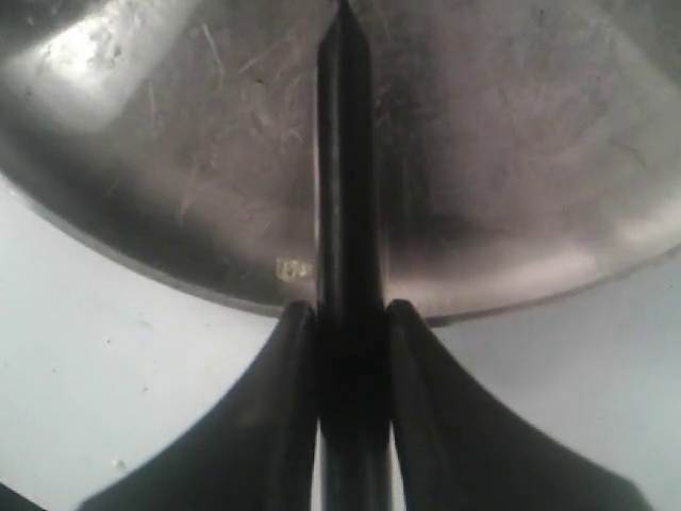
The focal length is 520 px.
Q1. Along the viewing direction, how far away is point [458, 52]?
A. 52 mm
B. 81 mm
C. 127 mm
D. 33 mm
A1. C

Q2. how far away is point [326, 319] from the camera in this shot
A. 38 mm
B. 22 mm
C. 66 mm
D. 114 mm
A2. D

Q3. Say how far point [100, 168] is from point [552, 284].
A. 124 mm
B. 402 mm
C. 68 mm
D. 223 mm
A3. A

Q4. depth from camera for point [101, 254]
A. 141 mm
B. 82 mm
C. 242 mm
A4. A

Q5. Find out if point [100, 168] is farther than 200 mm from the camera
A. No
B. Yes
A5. A

